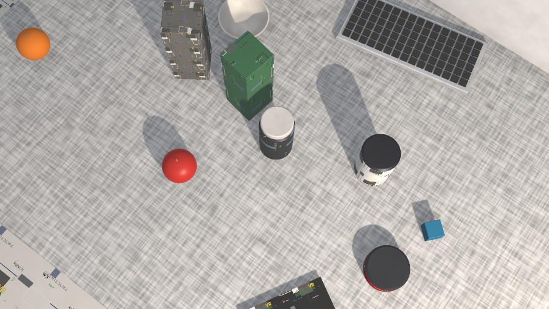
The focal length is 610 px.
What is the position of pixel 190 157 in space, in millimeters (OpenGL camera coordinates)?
(-163, -7, -1184)

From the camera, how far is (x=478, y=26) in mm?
1328

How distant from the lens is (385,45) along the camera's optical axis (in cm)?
130.7

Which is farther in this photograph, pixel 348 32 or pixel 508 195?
pixel 348 32

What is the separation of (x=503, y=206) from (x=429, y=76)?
30.5cm

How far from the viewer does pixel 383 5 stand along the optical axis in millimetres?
1337

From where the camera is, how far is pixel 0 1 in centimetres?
222.1

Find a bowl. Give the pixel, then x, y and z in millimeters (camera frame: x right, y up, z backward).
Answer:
(243, 17), at (-67, 299, -1334)

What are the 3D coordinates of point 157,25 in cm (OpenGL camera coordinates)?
(-25.5, 28.0, -132.9)

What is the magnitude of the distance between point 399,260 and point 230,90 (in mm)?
460

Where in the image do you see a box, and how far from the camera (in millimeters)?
(248, 75), 1070 millimeters

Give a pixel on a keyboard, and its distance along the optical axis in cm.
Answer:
(413,43), 130.7 cm

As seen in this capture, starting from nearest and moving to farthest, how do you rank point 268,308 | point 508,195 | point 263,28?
1. point 268,308
2. point 508,195
3. point 263,28

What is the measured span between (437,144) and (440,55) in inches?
7.72

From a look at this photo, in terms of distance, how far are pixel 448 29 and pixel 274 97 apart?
1.328 feet

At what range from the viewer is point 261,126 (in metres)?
1.119

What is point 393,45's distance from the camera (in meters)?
1.305

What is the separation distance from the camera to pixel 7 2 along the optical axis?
7.284ft

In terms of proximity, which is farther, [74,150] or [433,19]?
[433,19]

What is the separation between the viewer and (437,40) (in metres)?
1.311
